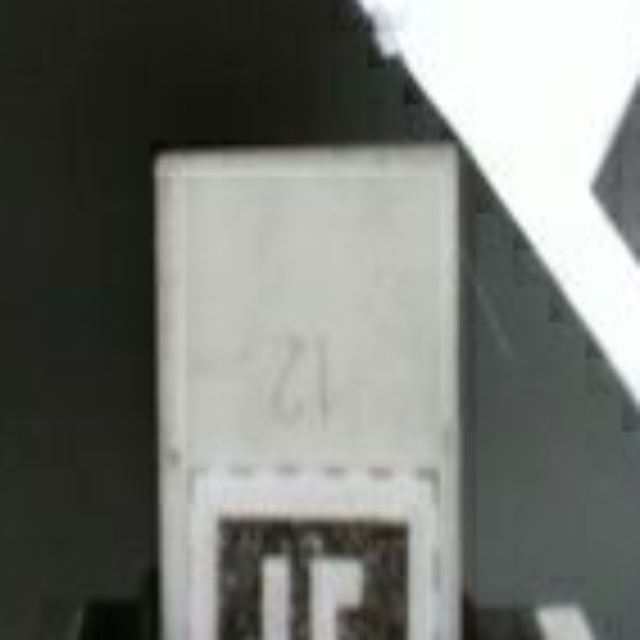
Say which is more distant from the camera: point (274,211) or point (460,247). point (460,247)
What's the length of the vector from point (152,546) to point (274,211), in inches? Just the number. 2.7
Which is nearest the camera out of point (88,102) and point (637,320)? point (88,102)
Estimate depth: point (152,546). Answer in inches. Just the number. 5.2
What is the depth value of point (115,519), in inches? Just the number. 5.1
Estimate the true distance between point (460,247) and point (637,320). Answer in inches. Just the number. 1.4
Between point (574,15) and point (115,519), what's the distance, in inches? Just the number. 3.9
